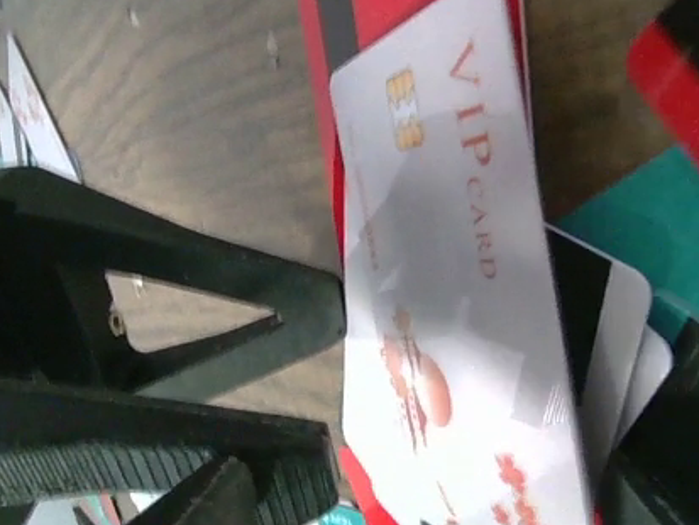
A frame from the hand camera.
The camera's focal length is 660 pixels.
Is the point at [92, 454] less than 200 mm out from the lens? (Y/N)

Y

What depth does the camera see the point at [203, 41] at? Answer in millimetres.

Roughly 165 mm

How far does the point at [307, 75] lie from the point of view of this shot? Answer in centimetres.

Roughly 13.3 cm

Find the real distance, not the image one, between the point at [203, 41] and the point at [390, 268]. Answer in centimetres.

Roughly 8.2 cm

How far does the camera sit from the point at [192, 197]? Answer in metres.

Roughly 0.202 m

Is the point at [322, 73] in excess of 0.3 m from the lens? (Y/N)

N

